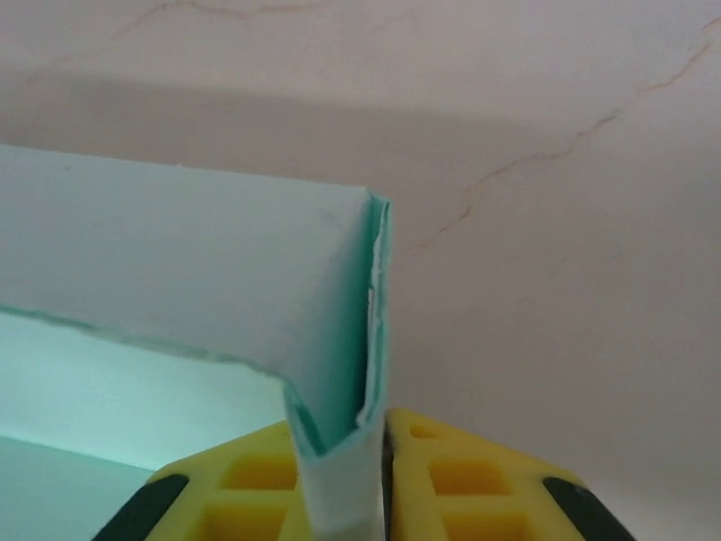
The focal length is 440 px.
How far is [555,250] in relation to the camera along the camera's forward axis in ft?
0.502

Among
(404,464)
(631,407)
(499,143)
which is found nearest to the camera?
(404,464)

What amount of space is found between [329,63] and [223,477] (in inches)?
6.26

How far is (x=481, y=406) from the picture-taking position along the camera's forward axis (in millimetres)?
145

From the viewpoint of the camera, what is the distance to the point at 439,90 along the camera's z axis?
16.9 cm

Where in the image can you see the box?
(169, 259)

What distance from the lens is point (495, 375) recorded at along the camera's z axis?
0.147 metres

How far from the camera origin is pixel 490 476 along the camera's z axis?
0.227 ft

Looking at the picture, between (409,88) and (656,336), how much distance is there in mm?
124

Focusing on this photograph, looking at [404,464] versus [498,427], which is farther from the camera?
[498,427]

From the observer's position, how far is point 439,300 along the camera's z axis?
0.504ft

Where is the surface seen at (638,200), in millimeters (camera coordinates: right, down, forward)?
(98, -25, 154)

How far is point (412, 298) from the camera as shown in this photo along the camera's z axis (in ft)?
0.507

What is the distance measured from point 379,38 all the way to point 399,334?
0.117 metres

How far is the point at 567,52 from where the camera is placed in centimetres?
16.7

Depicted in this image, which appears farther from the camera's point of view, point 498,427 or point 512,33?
point 512,33

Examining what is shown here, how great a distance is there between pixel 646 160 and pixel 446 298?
0.087 m

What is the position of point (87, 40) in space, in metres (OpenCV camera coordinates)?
(-0.117, -0.100, 0.190)
